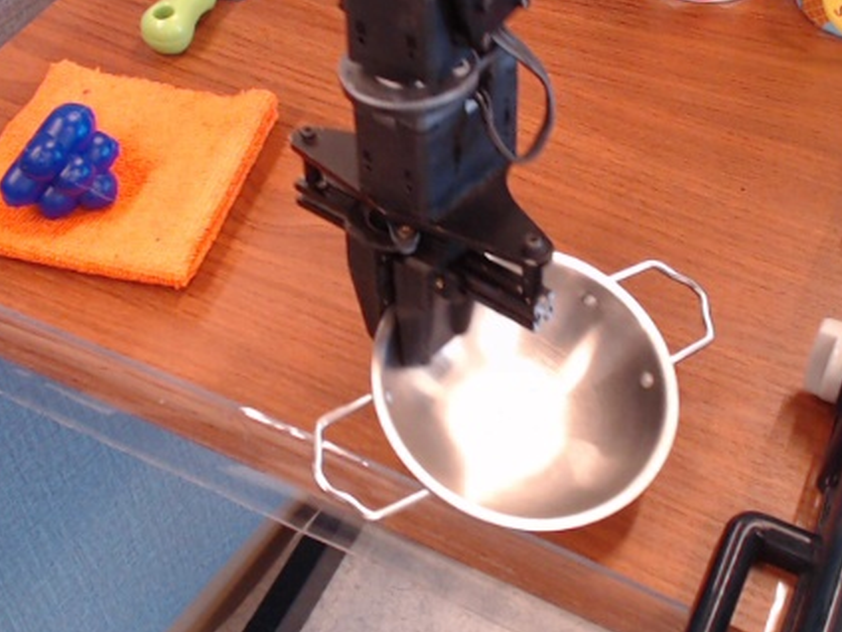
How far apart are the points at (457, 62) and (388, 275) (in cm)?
8.7
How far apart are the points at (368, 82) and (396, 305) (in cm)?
9.9
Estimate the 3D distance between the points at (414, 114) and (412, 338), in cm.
9.1
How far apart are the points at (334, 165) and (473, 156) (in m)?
0.046
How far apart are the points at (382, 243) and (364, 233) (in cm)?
0.7
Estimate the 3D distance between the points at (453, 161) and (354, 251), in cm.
5.0
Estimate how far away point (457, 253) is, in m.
0.373
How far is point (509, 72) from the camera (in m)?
0.365
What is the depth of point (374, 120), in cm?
35.2
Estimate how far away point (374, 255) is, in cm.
38.6
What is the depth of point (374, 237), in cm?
38.3
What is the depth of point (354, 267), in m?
0.393
